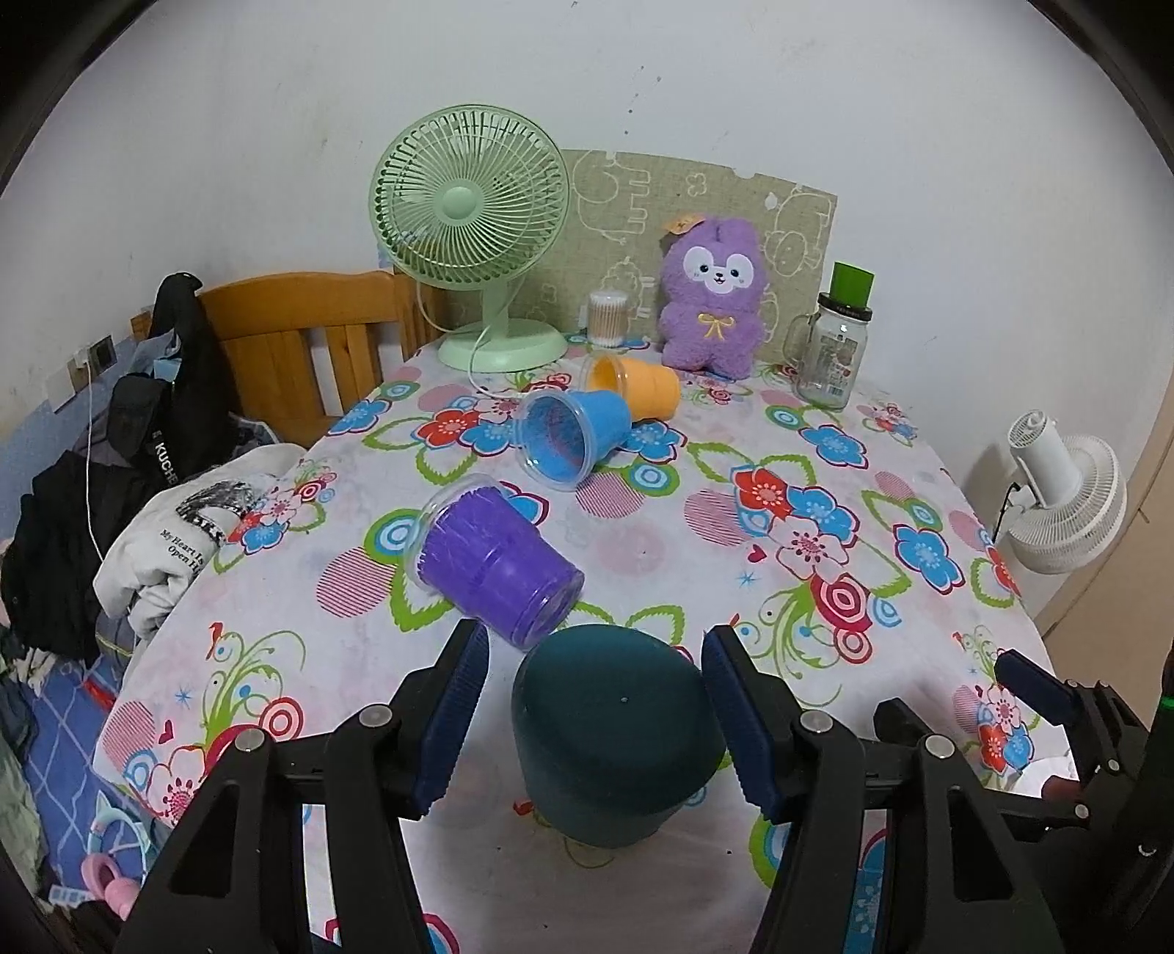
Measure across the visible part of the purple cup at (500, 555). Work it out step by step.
Physical span ≈ 5.9 cm
Opposite edges: (452, 602), (532, 525)
Span in pixels = √((532 − 452)² + (602 − 525)²) = 111 px
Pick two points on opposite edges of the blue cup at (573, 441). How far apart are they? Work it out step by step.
Physical span ≈ 7.5 cm
Opposite edges: (572, 489), (575, 392)
Span in pixels = √((575 − 572)² + (489 − 392)²) = 97 px
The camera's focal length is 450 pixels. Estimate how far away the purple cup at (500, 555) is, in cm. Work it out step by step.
Depth = focal length × physical span / span in pixels = 450 × 5.9 / 111 = 23.9 cm
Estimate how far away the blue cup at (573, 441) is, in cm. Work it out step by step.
Depth = focal length × physical span / span in pixels = 450 × 7.5 / 97 = 34.8 cm
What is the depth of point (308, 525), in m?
0.309
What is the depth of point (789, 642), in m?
0.255
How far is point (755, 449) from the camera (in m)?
0.424
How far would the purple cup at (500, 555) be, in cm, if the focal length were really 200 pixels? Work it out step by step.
Depth = focal length × physical span / span in pixels = 200 × 5.9 / 111 = 10.6 cm
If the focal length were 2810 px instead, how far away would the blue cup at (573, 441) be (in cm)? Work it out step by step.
Depth = focal length × physical span / span in pixels = 2810 × 7.5 / 97 = 217.3 cm
